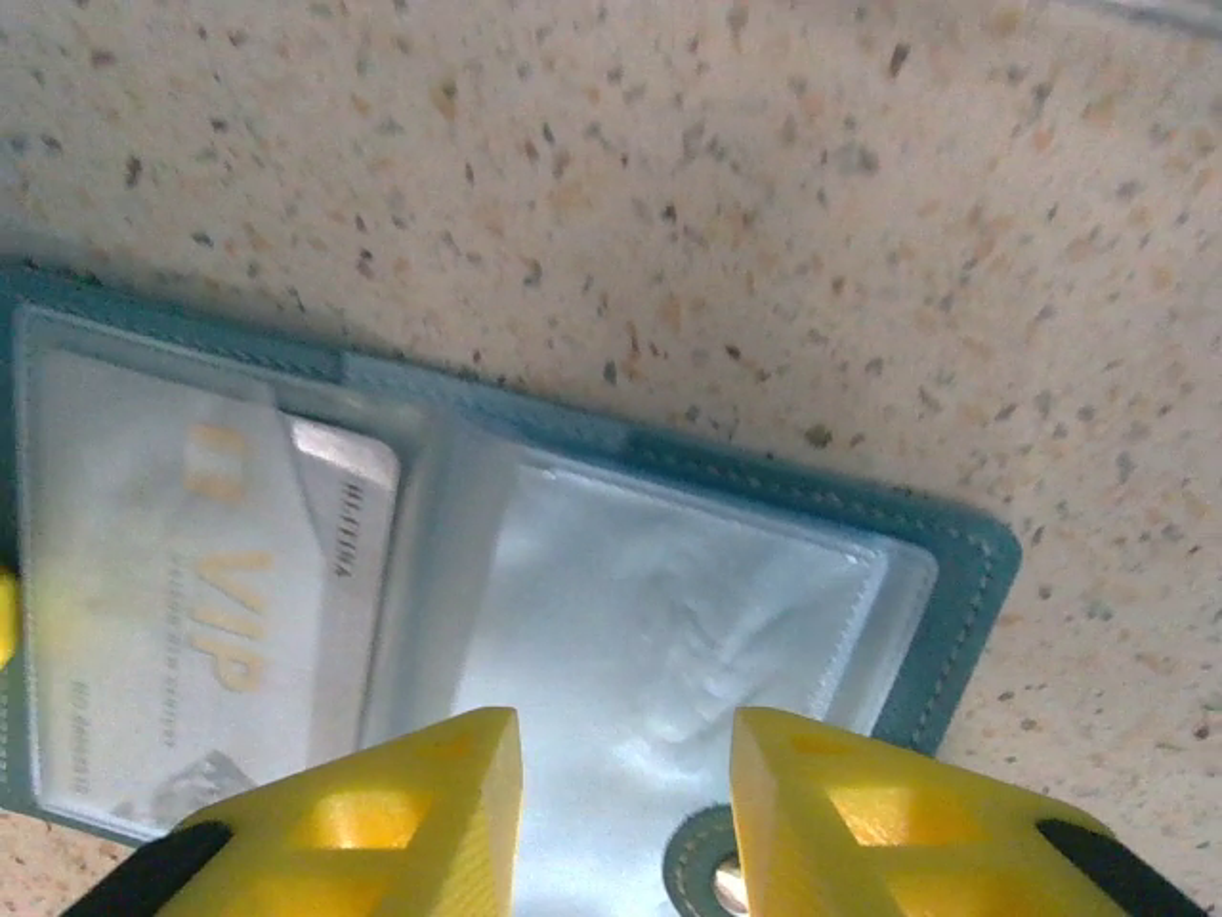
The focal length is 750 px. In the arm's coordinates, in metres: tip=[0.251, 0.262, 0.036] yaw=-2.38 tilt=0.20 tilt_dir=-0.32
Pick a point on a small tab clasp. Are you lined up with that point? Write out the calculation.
Small tab clasp: at (711, 879)
Going straight down, the gripper lands at: (639, 637)
Error right in the image ≈ 0.012 m
Error up in the image ≈ -0.045 m
Image right, in the arm's axes = (cos(yaw), sin(yaw)) = (cos(-2.38), sin(-2.38)) = (-0.724, -0.690)
Image up, in the arm's axes = (-sin(yaw), cos(yaw)) = (0.690, -0.724)
Move = error right · image right + error up · image up = 0.012 · (-0.724, -0.690) + (-0.045) · (0.690, -0.724) = (-0.040, 0.024) m
New position = tip + move = (0.251, 0.262) + (-0.040, 0.024) = (0.211, 0.286) m
Length of the move = √((-0.040)² + 0.024²) = 0.047 m
Lined up (within 0.02 m)? 0.047 ≥ 0.02, so no
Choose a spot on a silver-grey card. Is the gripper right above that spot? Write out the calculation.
Silver-grey card: at (172, 612)
Going straight down, the gripper lands at: (639, 637)
Error right in the image ≈ -0.081 m
Error up in the image ≈ 0.001 m
Image right, in the arm's axes = (cos(yaw), sin(yaw)) = (cos(-2.38), sin(-2.38)) = (-0.724, -0.690)
Image up, in the arm's axes = (-sin(yaw), cos(yaw)) = (0.690, -0.724)
Move = error right · image right + error up · image up = -0.081 · (-0.724, -0.690) + 0.001 · (0.690, -0.724) = (0.059, 0.055) m
New position = tip + move = (0.251, 0.262) + (0.059, 0.055) = (0.310, 0.317) m
Length of the move = √(0.059² + 0.055²) = 0.081 m
Lined up (within 0.02 m)? 0.081 ≥ 0.02, so no
